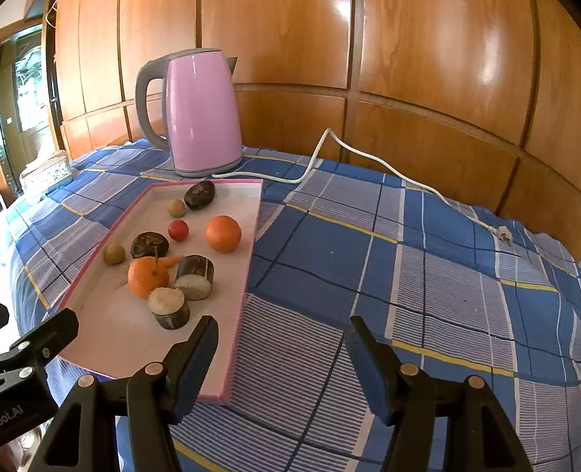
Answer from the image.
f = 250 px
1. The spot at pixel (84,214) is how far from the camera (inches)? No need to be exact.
14 inches.
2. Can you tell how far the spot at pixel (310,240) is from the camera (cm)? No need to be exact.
30 centimetres.
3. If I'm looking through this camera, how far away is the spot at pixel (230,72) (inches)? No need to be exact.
15 inches.
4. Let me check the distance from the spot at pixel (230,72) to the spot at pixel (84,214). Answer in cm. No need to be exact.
39 centimetres.
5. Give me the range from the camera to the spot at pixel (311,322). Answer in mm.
212 millimetres.
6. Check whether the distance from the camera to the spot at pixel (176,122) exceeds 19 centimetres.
Yes.
